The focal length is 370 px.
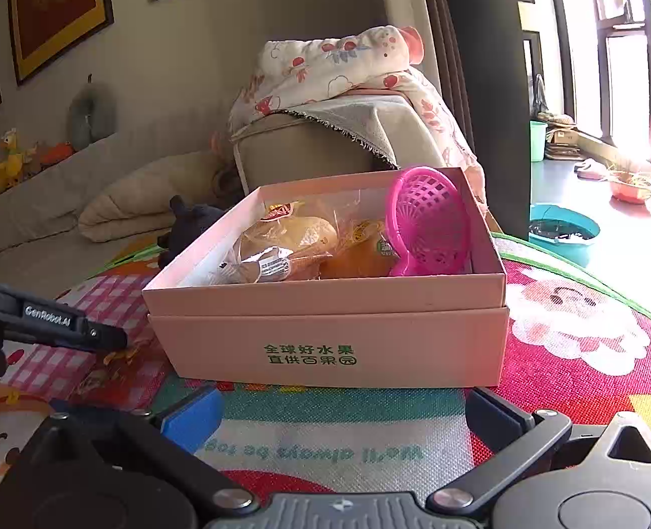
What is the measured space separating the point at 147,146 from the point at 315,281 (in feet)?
3.93

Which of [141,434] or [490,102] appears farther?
[490,102]

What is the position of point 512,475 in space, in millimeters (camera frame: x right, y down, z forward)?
(36, 41, 58)

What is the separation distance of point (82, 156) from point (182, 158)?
69.0 centimetres

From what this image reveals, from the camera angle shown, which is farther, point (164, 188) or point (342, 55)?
point (164, 188)

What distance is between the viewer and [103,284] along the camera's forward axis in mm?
394

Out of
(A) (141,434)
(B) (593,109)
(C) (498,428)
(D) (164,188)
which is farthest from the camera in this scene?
(B) (593,109)

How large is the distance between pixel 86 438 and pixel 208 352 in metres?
0.14

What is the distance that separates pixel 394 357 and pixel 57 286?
0.83 m

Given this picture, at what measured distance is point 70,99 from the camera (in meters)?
1.28

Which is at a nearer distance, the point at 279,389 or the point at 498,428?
the point at 498,428

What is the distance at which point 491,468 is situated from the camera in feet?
0.20

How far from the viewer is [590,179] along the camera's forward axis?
2.05 m

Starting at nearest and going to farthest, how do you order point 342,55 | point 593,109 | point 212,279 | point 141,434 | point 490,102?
point 141,434 → point 212,279 → point 342,55 → point 490,102 → point 593,109

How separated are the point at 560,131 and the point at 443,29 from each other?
8.810 ft

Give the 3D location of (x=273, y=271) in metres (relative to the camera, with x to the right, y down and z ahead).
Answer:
(-0.030, 0.004, 0.217)

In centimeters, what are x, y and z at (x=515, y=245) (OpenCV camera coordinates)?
(17.7, -2.1, 31.8)

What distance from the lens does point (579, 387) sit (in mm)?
156

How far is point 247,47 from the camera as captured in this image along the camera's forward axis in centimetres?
115.9

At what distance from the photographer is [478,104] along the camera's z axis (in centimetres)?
83.7

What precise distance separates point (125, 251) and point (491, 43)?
3.096 feet

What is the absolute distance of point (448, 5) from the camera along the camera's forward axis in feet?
2.30

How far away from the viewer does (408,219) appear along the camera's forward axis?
270mm
